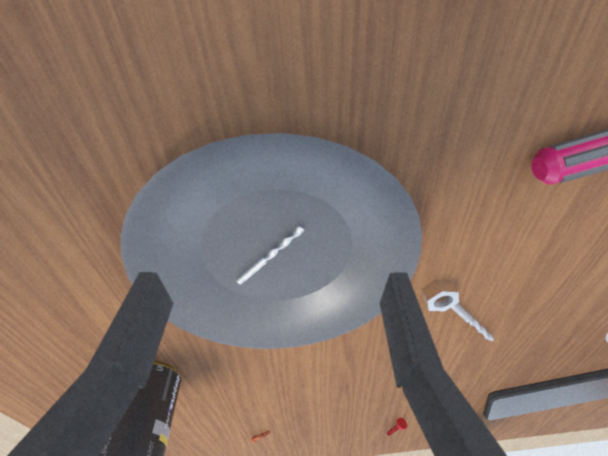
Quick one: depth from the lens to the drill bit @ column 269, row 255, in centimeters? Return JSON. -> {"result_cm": 16.1}
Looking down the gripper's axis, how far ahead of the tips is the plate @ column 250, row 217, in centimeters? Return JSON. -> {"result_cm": 5.0}
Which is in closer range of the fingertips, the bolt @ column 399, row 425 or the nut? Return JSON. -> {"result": "nut"}
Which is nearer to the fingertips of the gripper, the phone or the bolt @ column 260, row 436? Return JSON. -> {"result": "bolt"}
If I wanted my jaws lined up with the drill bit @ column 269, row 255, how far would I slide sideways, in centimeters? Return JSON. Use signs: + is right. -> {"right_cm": -0.8}
